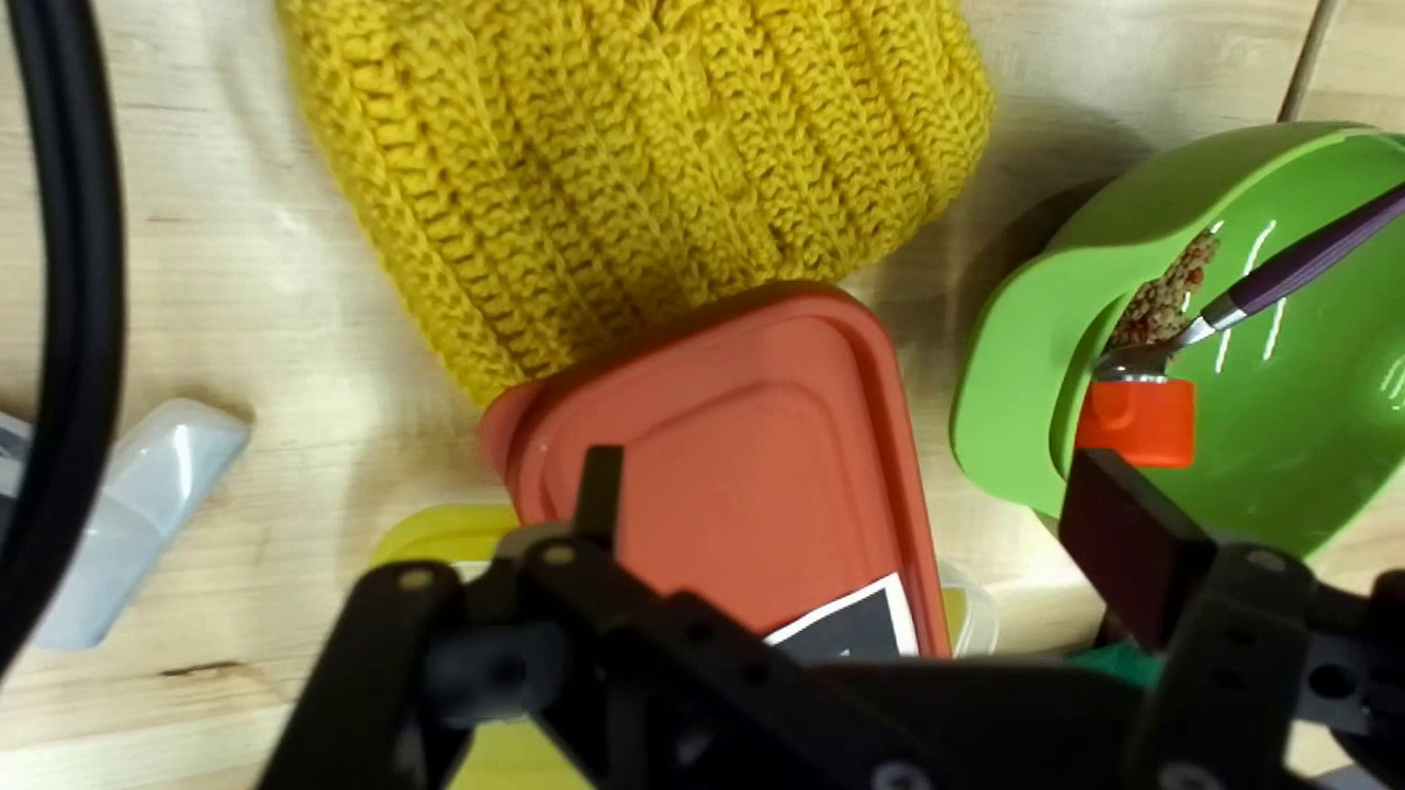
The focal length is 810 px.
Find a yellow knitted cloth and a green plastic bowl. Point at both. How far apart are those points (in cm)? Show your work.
Yellow knitted cloth: at (611, 157), depth ≈ 22.2 cm
Green plastic bowl: at (1300, 376), depth ≈ 35.5 cm
Difference across the image ≈ 29.4 cm
Depth difference = 35.5 - 22.2 = 13.3 cm
Straight-line distance = √(difference across the image² + depth difference²) = √(29.4² + 13.3²) = 32.3 cm
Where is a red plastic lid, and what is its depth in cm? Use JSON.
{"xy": [753, 407], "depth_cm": 22.7}
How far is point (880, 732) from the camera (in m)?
0.074
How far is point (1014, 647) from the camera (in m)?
0.446
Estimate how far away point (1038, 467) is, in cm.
26.2
